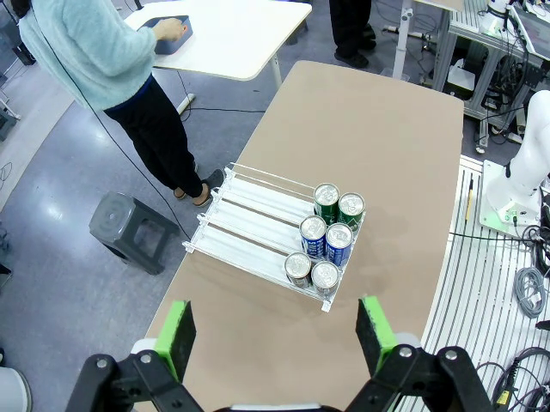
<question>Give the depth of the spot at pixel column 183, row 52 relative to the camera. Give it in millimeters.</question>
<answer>1174</answer>
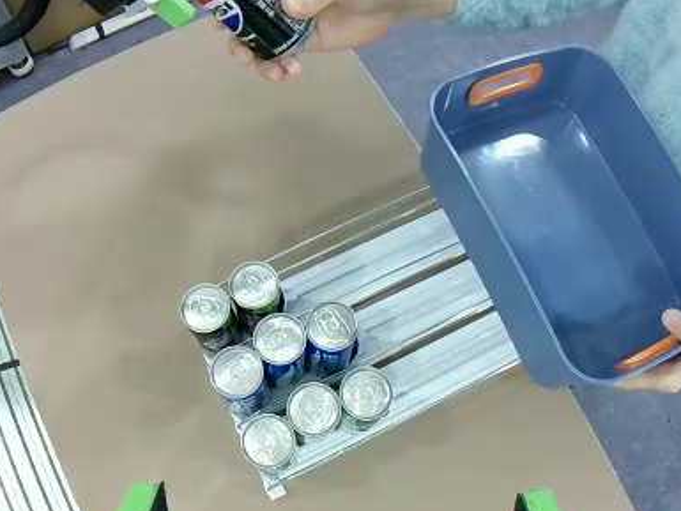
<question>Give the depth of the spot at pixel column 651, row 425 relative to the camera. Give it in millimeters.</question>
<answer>1645</answer>
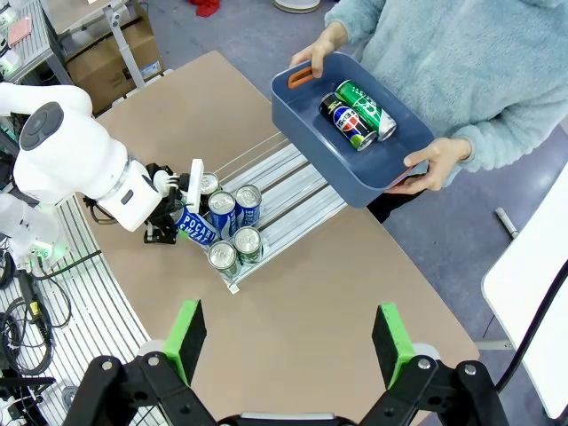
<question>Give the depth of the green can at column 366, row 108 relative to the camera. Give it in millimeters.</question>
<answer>596</answer>
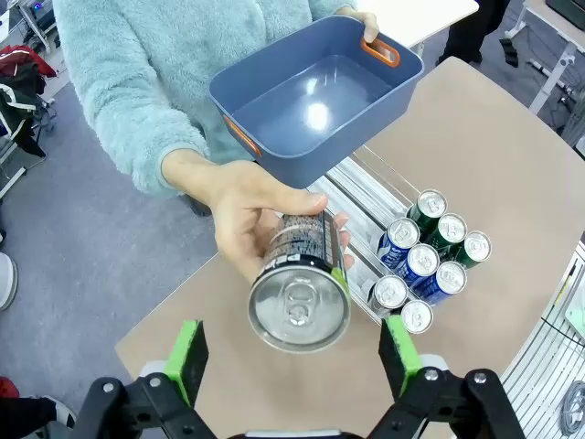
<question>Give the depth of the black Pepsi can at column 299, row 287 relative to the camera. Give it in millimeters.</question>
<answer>164</answer>
